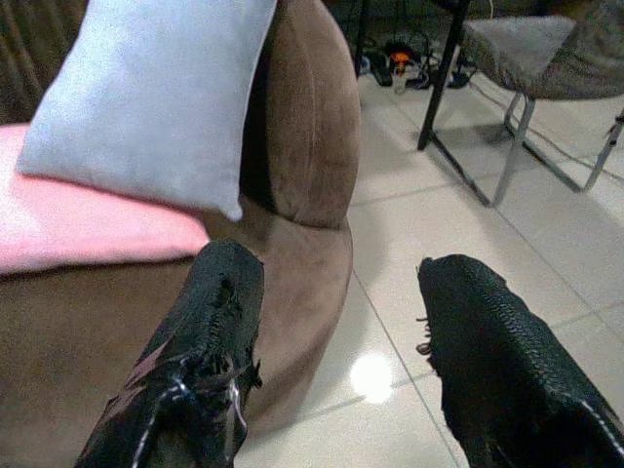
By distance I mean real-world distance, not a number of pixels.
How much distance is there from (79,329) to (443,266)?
20.73 inches

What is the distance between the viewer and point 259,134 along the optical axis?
62.1cm

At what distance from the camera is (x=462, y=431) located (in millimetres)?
78

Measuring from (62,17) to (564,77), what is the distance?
107.8 cm

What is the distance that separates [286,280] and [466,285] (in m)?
0.518

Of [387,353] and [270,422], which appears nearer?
[270,422]

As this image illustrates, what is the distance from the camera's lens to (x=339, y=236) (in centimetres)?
69.1

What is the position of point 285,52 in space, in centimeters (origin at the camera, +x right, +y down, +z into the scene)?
(-3.8, -25.8, 57.1)

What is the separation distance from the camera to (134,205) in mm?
516

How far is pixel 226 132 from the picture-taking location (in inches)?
19.70

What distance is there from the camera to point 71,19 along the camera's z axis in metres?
0.643

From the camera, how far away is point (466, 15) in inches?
46.51

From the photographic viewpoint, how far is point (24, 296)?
513mm

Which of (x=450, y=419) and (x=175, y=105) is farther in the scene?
(x=175, y=105)

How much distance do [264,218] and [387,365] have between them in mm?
472

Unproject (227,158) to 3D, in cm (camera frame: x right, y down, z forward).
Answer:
(-10.6, -9.1, 50.0)

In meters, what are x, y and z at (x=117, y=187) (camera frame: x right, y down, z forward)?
(-0.240, -0.054, 0.490)

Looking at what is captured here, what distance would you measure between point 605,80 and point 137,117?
3.588 feet

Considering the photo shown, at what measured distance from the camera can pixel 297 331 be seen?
1.817 ft

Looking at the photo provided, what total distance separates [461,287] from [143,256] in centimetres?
51.5

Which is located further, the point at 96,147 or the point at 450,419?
the point at 96,147

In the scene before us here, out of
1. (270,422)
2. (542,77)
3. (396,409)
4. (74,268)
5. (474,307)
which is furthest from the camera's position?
(542,77)

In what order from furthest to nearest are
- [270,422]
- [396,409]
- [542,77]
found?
[542,77], [396,409], [270,422]
